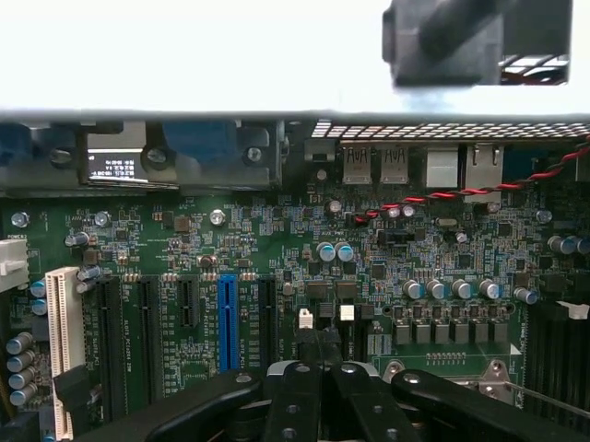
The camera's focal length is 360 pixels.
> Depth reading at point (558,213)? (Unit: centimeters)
~19.2 centimetres
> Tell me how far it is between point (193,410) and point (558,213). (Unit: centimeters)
~20.3 centimetres
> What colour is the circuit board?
Green
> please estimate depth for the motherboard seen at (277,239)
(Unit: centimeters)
~18.9 centimetres
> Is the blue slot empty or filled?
Empty
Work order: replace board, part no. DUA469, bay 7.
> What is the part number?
The part number is DUA469.
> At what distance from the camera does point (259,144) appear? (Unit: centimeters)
~7.7 centimetres
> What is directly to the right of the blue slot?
A black slot is directly to the right of the blue slot.
